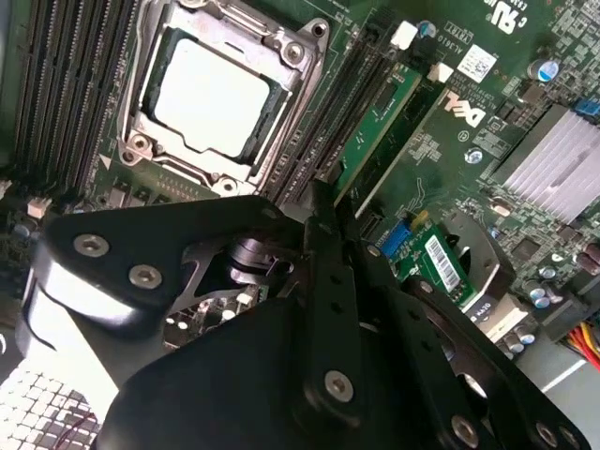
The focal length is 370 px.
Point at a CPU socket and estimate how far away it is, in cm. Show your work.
Pixel: (228, 82)
Edges: (137, 64), (300, 116)
Size in pixels = √((300 − 137)² + (116 − 64)²) = 171 px
True size ≈ 7.5 cm
Depth = focal length × true size ÷ size in pixels = 370 × 7.5 ÷ 171 = 16.2 cm
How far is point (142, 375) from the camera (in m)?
0.059
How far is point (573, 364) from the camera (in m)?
0.209
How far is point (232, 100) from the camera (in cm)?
16.5
